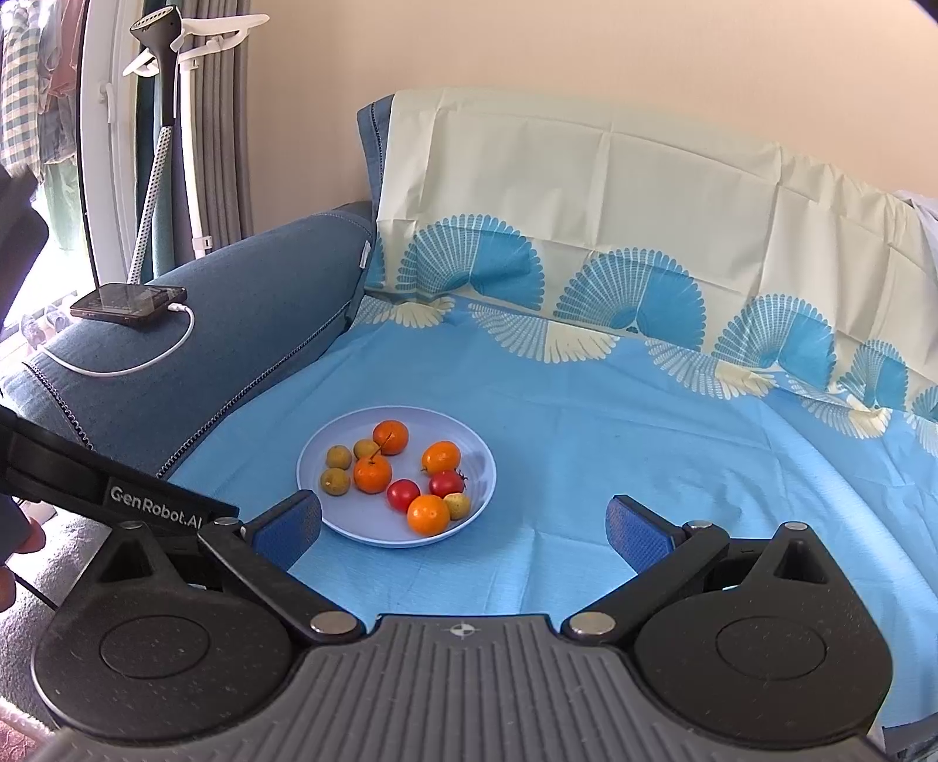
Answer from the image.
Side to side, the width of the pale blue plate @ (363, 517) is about 7.6 inches.
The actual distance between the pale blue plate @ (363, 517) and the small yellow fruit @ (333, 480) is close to 1.7 inches.
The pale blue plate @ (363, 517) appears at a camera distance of 15.0 inches.
